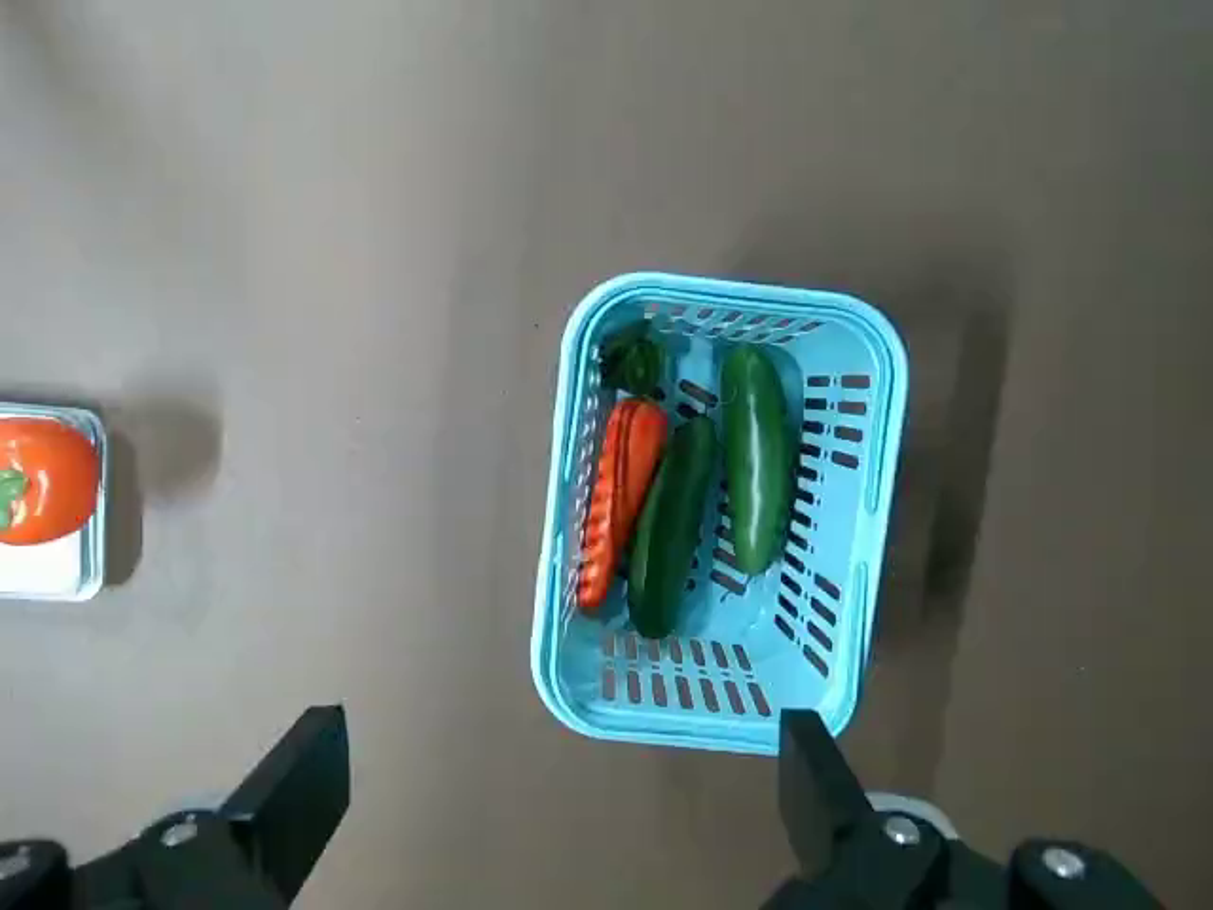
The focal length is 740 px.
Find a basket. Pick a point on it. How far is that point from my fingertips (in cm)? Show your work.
Where the fingertips would meet: at (568, 715), depth: about 15.6 cm
Basket: at (732, 296), depth: about 41.8 cm
Ahead = object depth - fingertip depth = 41.8 - 15.6 = 26.2 cm
Right of the fingertips: about 7.9 cm
Down from the fingertips: about -14.7 cm
Straight-line distance = sqrt(ahead^2 + right^2 + down^2) = sqrt(26.2^2 + 7.9^2 + (-14.7)^2) = 31.1 cm
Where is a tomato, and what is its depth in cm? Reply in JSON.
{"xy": [40, 482], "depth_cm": 47.6}
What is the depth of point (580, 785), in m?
0.60
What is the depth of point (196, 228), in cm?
55.0
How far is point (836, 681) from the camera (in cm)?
44.8
